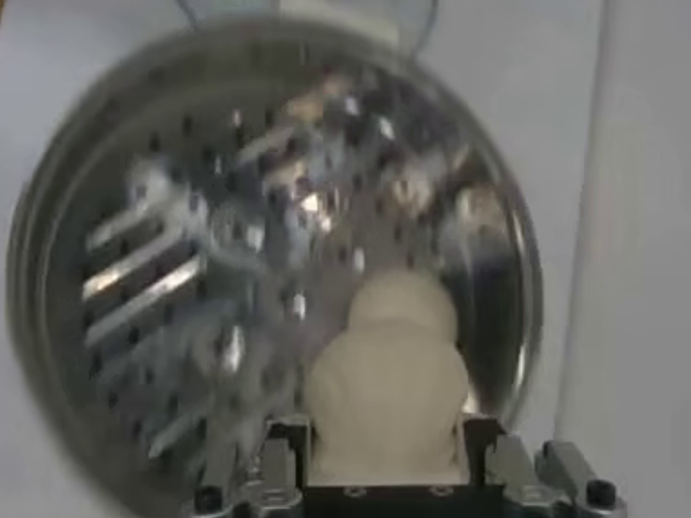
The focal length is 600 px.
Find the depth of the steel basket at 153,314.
roughly 362 mm
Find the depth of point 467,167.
roughly 395 mm
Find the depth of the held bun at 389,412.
roughly 223 mm
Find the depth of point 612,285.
roughly 639 mm
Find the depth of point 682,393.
roughly 525 mm
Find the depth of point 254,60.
roughly 373 mm
